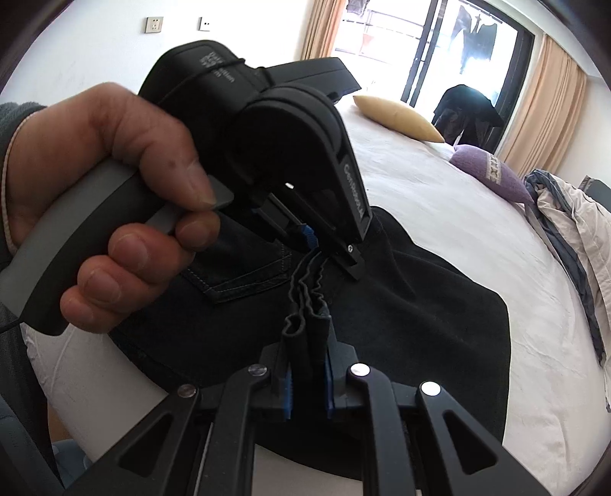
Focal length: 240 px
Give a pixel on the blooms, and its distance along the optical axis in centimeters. Can't see any blooms.
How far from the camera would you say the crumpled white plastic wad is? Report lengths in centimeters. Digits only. No crumpled white plastic wad visible.
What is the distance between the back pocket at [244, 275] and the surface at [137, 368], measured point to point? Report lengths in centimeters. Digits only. 12.3
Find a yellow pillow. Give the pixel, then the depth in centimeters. [397, 118], 77.3 cm
